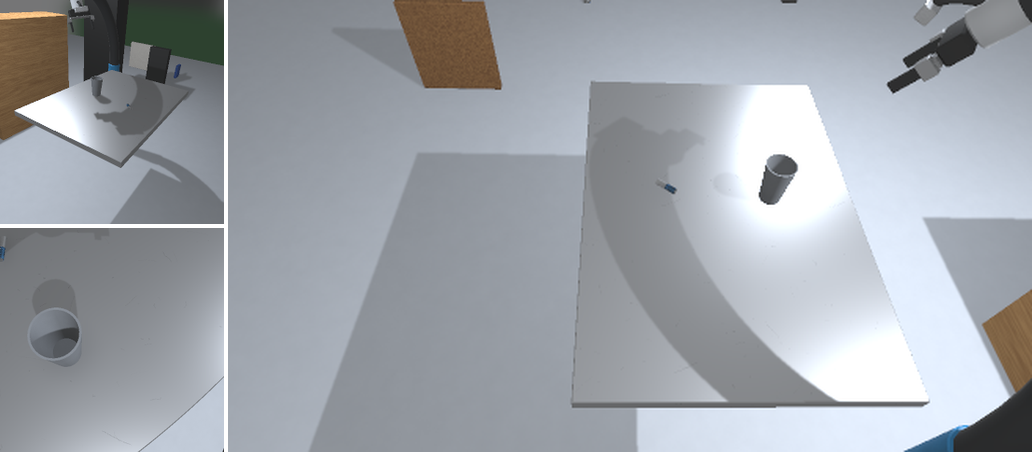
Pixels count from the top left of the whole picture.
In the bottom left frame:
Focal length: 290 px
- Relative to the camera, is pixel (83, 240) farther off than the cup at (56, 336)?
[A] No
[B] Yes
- [B]
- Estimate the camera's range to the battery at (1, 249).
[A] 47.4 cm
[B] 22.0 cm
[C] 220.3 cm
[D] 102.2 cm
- [A]
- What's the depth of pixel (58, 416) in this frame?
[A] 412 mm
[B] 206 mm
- [A]
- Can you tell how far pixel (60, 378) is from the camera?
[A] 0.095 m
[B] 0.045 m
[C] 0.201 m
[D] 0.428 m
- [D]
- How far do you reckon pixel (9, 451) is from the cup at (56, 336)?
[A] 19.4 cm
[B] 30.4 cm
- [A]
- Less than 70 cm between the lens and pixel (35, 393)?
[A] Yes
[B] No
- [A]
